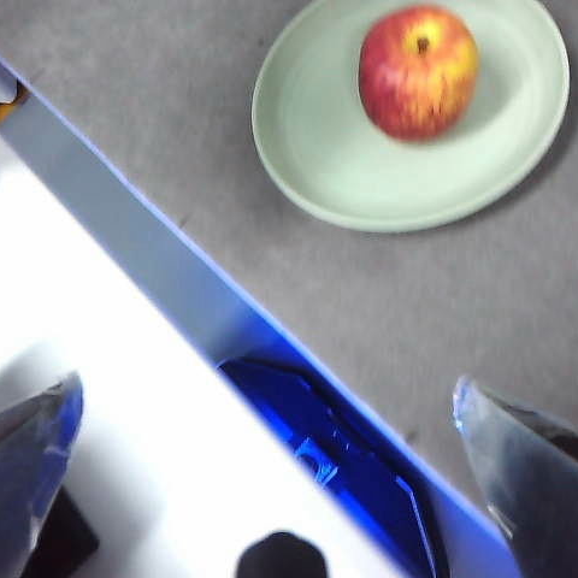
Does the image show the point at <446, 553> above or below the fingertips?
below

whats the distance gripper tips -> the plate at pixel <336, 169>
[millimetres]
268 millimetres

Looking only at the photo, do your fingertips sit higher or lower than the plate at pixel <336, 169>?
lower

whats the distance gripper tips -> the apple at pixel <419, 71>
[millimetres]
240 millimetres

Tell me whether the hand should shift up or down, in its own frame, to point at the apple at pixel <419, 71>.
up

